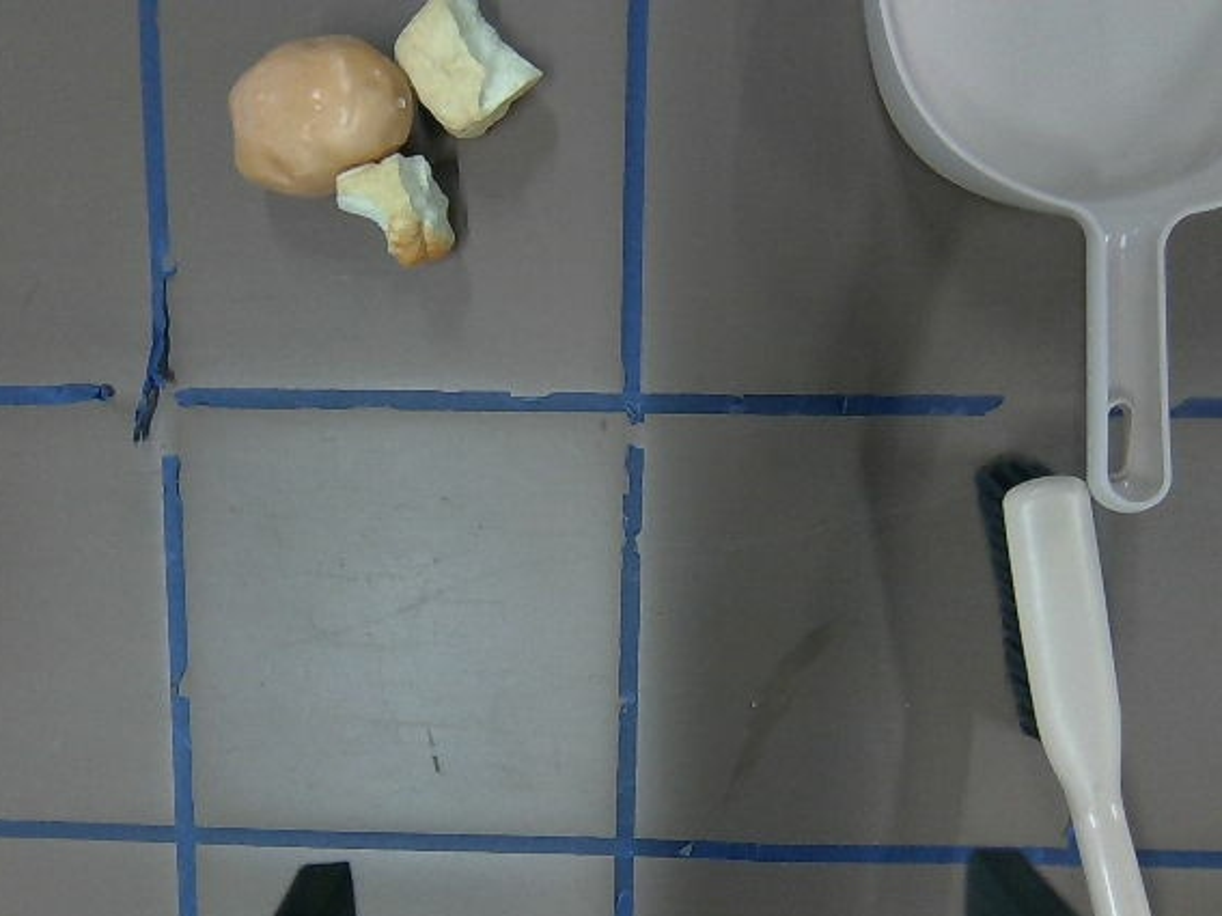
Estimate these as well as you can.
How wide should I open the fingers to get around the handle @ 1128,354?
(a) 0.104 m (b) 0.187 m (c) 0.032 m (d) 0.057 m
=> c
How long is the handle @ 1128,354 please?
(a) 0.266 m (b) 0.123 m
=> b
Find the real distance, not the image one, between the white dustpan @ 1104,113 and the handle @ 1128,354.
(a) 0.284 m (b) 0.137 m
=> b
